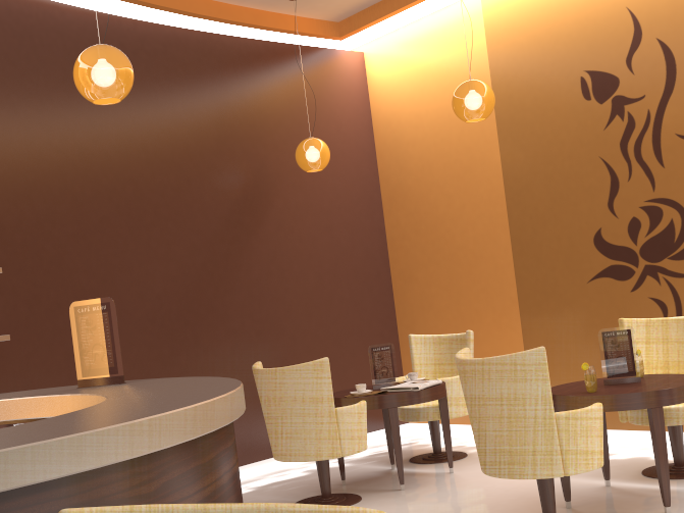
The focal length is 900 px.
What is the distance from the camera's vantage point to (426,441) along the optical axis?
829cm

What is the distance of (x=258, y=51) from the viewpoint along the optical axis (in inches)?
323

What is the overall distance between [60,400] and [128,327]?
288 centimetres

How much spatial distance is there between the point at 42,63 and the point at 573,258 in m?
4.34

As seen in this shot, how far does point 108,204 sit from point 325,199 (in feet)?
7.80

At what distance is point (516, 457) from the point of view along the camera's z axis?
4593 millimetres

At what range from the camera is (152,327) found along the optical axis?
22.9 feet

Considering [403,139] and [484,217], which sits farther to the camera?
[403,139]

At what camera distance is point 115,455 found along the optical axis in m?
2.36

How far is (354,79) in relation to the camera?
8.97 metres

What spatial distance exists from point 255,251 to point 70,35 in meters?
2.34

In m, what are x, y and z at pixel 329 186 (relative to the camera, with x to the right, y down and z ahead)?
(-0.12, -0.66, 8.59)

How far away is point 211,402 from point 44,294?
3.76 m

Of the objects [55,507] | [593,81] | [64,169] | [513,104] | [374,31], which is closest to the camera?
[55,507]

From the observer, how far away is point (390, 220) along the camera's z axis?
29.3 ft

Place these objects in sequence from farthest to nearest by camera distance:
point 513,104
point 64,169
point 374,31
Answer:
1. point 374,31
2. point 513,104
3. point 64,169

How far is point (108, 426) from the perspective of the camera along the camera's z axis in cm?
236

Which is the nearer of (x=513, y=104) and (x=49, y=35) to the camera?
(x=49, y=35)

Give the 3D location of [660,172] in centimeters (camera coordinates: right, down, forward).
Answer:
(233, -61, 678)

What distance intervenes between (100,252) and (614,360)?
3.69 meters

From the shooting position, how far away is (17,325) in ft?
19.5

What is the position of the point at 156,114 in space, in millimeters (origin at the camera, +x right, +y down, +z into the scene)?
(-1494, -1138, 7289)

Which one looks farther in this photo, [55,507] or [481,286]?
[481,286]
